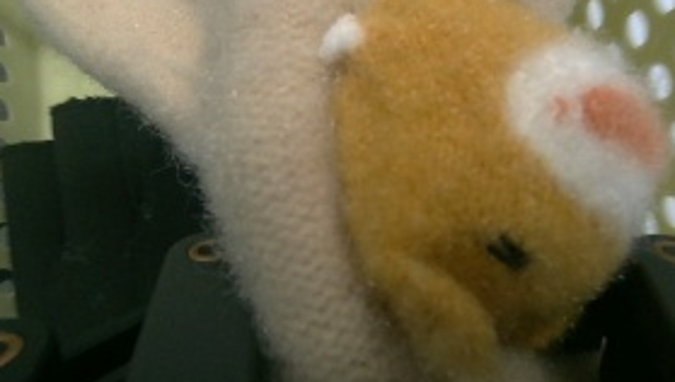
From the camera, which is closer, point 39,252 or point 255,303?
point 255,303

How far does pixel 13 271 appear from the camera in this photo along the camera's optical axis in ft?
0.539

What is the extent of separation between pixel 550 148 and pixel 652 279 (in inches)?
1.01

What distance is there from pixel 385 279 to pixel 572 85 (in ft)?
0.109

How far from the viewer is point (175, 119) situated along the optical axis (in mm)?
81

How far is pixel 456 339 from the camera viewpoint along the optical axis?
0.208 feet

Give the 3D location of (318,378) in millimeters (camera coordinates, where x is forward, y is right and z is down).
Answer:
(65, -2, 23)

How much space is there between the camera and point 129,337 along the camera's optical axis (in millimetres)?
77

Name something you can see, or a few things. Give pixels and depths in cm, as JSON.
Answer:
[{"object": "plush toy", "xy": [448, 170], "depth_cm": 6.2}]

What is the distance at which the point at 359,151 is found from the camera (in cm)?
6.6

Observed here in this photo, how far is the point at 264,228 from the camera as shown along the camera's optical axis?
2.64 inches

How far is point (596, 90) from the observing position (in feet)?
0.203

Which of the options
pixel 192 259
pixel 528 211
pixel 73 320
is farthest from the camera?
pixel 73 320

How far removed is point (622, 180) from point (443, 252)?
0.023 metres

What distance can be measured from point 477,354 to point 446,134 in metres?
0.028

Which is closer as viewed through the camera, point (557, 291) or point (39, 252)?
point (557, 291)

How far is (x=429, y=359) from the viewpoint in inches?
2.55

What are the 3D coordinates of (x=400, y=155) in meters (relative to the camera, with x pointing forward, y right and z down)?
(0.064, 0.008, -0.004)
